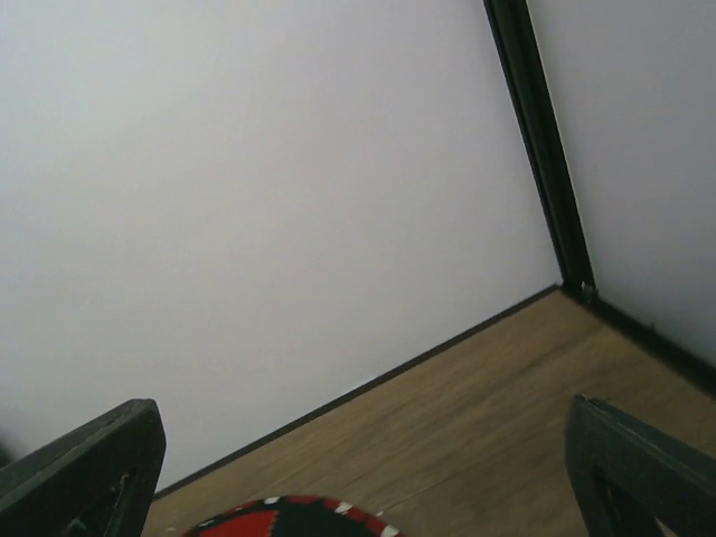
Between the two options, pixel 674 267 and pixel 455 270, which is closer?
pixel 674 267

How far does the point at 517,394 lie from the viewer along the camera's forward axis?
442mm

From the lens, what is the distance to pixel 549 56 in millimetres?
419

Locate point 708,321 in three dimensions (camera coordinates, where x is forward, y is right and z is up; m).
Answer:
(0.389, 0.318, -0.048)

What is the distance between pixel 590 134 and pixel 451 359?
0.286 meters

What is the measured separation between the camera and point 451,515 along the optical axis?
14.49 inches

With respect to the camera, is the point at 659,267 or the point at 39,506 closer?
the point at 39,506

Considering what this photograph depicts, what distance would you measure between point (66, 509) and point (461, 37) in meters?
0.489

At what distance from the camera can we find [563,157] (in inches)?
19.01

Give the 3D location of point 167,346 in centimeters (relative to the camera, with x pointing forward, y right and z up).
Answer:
(50.8, -22.0, -9.1)

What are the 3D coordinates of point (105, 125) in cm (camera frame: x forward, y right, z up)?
(40.7, -23.6, 13.4)

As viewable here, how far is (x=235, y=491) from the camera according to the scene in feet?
1.645

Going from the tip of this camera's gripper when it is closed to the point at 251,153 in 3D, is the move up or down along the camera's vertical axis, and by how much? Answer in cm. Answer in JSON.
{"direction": "up", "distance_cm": 15.2}

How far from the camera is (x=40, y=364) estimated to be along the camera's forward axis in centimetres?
48.4

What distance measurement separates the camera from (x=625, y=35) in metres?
0.322

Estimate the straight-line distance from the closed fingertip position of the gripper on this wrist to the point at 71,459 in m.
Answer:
0.054

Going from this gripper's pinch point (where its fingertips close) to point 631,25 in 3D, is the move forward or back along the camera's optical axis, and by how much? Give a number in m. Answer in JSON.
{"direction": "forward", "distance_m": 0.218}

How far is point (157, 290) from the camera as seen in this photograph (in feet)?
1.573

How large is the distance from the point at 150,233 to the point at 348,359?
0.282 meters

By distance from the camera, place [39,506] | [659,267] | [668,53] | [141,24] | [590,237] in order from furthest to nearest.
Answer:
[590,237] → [659,267] → [141,24] → [668,53] → [39,506]

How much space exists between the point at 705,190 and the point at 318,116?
13.30 inches

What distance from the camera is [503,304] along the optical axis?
1.926 feet

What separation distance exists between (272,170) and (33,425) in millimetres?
416

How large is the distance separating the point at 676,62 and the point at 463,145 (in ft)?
0.714

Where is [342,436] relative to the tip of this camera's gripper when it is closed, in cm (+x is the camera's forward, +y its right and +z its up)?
(40.4, -1.6, -15.9)

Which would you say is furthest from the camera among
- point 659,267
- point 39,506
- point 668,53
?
point 659,267
